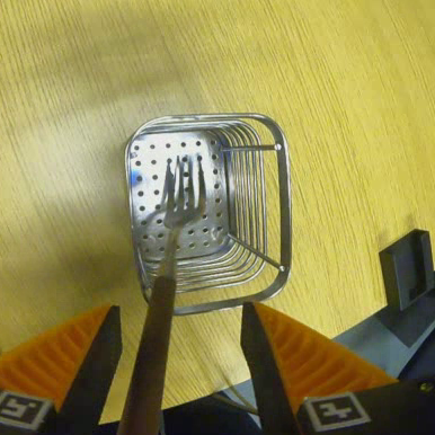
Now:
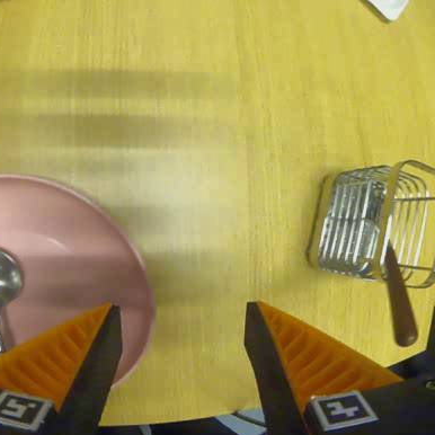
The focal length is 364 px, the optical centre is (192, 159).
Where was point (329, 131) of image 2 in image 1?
[120, 78]
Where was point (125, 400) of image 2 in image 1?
hidden
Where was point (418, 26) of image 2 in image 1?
out of view
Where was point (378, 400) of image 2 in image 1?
on the gripper
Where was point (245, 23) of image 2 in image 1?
out of view
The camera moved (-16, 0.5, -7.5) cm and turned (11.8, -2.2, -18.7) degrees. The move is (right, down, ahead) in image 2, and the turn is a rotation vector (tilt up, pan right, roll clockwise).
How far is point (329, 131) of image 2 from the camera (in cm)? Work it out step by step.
Match in image 1: (120, 78)
Lens distortion: too large to triangulate
Depth by eye ≈ 33.4 cm
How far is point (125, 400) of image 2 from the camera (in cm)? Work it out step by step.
Match in image 1: hidden, so can't triangulate
Depth by eye ≈ 24.0 cm
